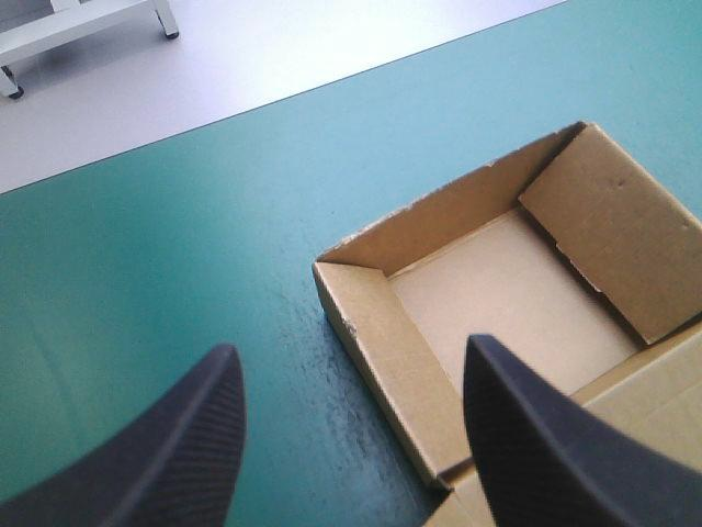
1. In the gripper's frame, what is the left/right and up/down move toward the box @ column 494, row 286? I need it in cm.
Move the gripper 14.5 cm right and 16.1 cm down.
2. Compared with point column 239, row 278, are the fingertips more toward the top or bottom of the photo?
The fingertips are closer to the bottom edge than point column 239, row 278.
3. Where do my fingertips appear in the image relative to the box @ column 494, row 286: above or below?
The fingertips appear below the box @ column 494, row 286 in the image.
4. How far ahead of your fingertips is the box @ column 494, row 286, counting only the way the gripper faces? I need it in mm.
Roughly 375 mm.
